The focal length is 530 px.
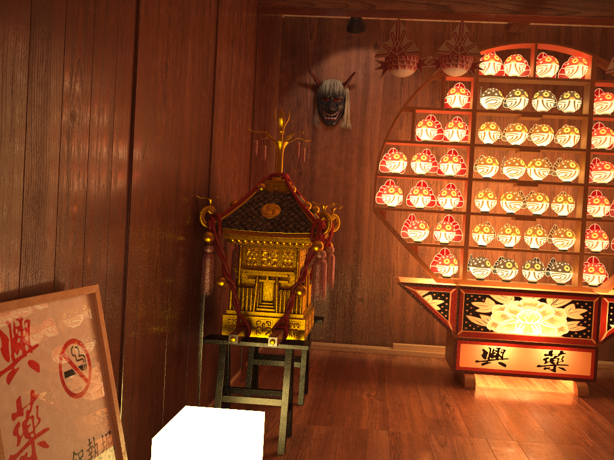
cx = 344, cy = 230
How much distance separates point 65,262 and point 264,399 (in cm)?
116

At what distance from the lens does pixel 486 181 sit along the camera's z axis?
3427 mm

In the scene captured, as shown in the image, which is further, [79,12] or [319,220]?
[319,220]

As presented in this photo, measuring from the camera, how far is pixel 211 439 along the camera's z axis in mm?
1581

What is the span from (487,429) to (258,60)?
2.49 metres

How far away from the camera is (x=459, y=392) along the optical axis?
317 centimetres

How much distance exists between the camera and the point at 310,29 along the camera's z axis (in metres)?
4.07

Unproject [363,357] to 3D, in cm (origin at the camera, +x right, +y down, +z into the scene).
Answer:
(14, 93, 384)

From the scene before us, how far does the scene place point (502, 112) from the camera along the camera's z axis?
339 cm

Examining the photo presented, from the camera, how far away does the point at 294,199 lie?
8.11 feet

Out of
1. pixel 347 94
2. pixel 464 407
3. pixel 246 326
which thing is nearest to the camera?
pixel 246 326

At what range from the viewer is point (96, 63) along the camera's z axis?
1.46 metres

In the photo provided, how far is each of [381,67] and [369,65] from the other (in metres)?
0.80

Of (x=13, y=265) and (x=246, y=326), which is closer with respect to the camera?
(x=13, y=265)

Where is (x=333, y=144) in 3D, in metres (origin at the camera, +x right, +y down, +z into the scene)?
(-0.08, -0.66, 4.08)

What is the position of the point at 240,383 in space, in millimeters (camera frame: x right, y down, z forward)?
(-605, 900, 3101)

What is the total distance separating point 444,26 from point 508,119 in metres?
0.86

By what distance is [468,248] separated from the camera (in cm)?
342

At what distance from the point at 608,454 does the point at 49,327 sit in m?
2.34

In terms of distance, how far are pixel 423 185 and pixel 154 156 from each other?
2063 millimetres

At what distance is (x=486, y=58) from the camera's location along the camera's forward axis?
3.39 m

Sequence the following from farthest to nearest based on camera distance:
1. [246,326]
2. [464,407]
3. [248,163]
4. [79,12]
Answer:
[248,163], [464,407], [246,326], [79,12]
